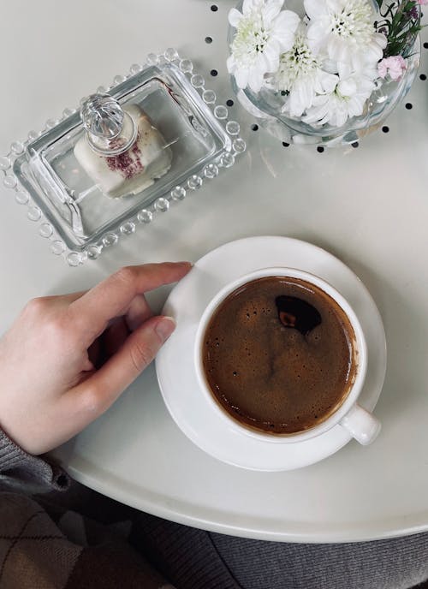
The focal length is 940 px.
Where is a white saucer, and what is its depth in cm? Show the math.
Pixel: (183, 349)
Edges: (219, 459), (294, 240)
Span in the image = sqrt((294 - 219)**2 + (459 - 240)**2) = 231 px
True span ~ 13.8 cm
Depth = focal length * true span / span in the image = 940 * 13.8 / 231 = 56.2 cm
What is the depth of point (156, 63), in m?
0.584
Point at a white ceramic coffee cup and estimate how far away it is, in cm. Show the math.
Pixel: (348, 402)
Edges: (216, 294), (374, 438)
Span in the image = sqrt((374 - 216)**2 + (438 - 294)**2) = 214 px
True span ~ 11.9 cm
Depth = focal length * true span / span in the image = 940 * 11.9 / 214 = 52.3 cm
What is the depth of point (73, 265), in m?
0.581
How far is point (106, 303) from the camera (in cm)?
54.3
